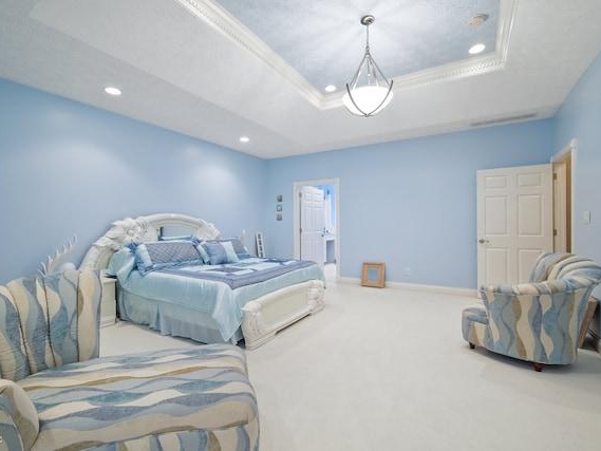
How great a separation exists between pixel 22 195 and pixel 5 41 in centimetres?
150

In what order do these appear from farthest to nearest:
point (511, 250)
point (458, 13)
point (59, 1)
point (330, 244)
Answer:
point (330, 244), point (511, 250), point (458, 13), point (59, 1)

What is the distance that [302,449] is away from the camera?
5.07 ft

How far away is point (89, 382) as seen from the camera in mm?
1276

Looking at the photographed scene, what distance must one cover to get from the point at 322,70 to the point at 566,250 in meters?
4.16

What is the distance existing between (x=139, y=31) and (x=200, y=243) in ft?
8.95

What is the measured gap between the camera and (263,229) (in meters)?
6.56

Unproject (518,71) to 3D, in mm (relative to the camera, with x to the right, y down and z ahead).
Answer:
(2363, -1680, 3202)

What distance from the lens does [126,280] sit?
11.5 ft

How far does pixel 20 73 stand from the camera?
2.81m

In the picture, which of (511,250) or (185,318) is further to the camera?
(511,250)

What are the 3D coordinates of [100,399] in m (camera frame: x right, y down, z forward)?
(-0.81, 0.71, 1.14)

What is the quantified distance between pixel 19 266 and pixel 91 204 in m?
0.99

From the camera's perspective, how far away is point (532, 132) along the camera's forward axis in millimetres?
4328

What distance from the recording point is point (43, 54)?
254cm

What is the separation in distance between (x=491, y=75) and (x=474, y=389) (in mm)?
3317

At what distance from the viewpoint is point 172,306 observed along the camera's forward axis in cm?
309

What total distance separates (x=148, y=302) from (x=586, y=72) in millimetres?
5335

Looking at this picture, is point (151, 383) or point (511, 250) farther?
point (511, 250)

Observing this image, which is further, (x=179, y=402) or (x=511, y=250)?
(x=511, y=250)

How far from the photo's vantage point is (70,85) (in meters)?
3.05

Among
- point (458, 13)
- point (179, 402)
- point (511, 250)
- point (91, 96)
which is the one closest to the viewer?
point (179, 402)

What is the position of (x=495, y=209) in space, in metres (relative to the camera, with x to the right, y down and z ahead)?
(2.93, -0.24, 4.41)
